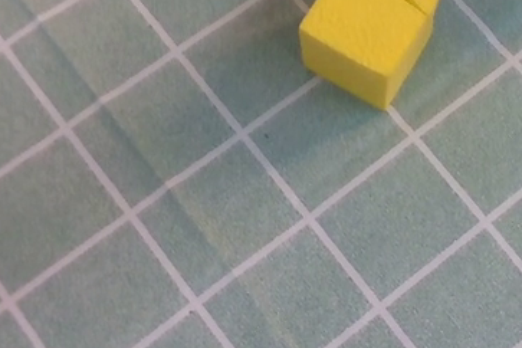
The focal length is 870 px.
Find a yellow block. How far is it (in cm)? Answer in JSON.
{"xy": [365, 30], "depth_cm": 30.0}
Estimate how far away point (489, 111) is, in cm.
33.2
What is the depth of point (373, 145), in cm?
32.6
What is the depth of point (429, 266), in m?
0.313
